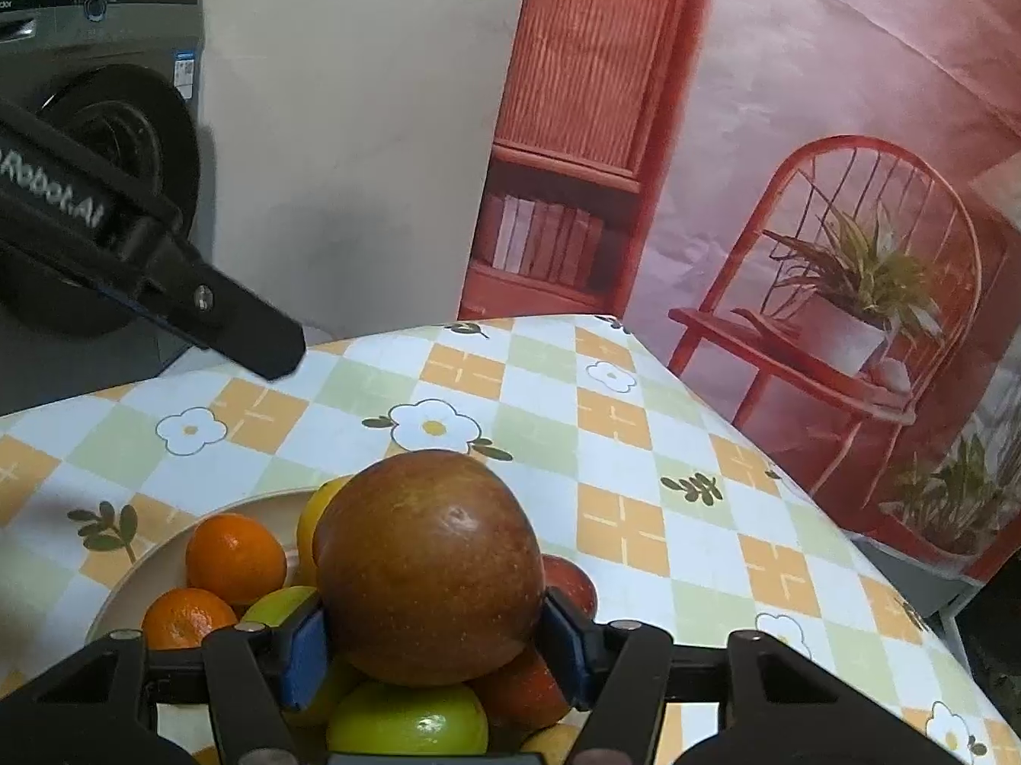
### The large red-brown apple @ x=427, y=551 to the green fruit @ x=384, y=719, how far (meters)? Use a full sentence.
The segment joining the large red-brown apple @ x=427, y=551 and the green fruit @ x=384, y=719 has a length of 0.060m.

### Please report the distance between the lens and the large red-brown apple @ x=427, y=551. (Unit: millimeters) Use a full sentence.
The range from the camera to the large red-brown apple @ x=427, y=551 is 112mm.

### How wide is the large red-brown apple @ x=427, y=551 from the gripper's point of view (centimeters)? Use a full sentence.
The real-world width of the large red-brown apple @ x=427, y=551 is close to 4.9cm.

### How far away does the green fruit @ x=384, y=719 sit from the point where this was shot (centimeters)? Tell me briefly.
From the lens, the green fruit @ x=384, y=719 is about 14.0cm away.

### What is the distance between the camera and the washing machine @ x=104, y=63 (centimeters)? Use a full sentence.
From the viewpoint of this photo, the washing machine @ x=104, y=63 is 61.8cm away.

